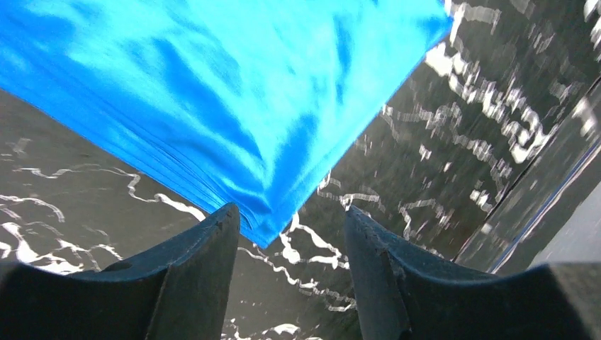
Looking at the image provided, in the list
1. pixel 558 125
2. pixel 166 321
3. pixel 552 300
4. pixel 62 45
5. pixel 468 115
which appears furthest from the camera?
pixel 558 125

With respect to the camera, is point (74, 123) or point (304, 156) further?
point (304, 156)

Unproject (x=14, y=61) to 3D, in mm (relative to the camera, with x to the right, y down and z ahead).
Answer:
(-168, -67, 181)

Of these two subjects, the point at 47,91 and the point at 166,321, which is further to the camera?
the point at 47,91

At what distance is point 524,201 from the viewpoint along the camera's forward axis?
1.186 ft

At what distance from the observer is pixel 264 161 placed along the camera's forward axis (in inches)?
9.67

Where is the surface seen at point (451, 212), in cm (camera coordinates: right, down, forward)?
(17.0, 4.3, 33.1)

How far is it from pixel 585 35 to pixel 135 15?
413mm

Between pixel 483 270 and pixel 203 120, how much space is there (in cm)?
37.9

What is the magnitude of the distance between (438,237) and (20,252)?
1.233 feet

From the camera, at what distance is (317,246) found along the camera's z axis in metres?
0.29

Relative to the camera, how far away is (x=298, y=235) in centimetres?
28.2

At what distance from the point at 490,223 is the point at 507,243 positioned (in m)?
0.05

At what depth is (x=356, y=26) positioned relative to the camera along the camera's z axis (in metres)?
0.23

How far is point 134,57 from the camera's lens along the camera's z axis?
0.20 meters

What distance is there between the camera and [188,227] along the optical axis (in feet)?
0.82

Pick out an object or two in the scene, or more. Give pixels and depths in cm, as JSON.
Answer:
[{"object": "napkin", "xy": [213, 93], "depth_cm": 21.9}]

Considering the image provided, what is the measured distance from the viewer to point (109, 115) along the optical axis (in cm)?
20.5
